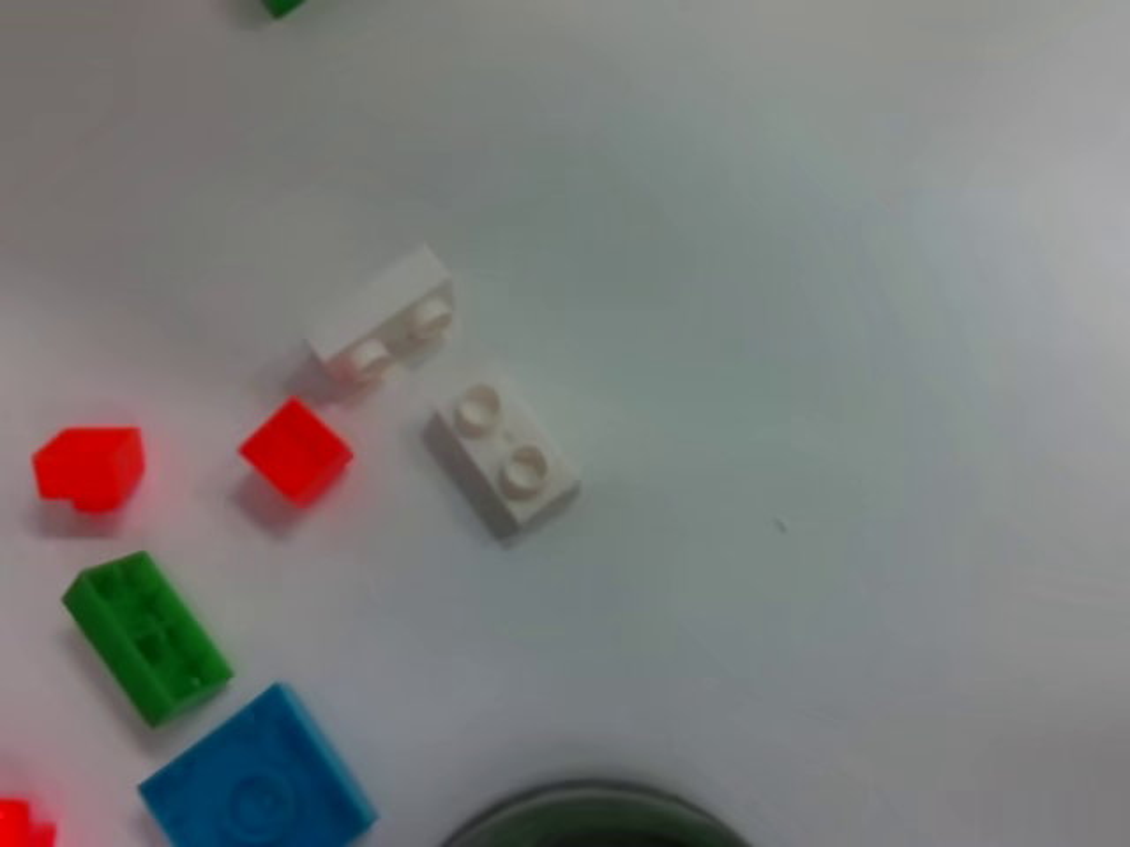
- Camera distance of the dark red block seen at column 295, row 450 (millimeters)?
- 216 mm
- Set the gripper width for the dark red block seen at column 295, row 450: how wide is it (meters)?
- 0.017 m
